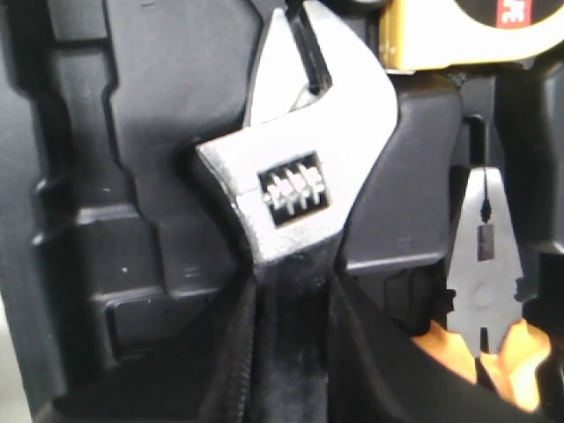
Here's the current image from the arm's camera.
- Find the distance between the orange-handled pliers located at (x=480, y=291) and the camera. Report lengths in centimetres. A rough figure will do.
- 15cm
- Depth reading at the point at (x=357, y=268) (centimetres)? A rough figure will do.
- 13cm
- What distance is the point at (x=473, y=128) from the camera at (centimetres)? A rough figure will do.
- 15cm
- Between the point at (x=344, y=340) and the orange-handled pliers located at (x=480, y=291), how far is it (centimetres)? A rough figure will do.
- 8cm
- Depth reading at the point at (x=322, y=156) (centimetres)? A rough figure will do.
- 12cm
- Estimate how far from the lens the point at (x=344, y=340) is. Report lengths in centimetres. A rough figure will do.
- 10cm
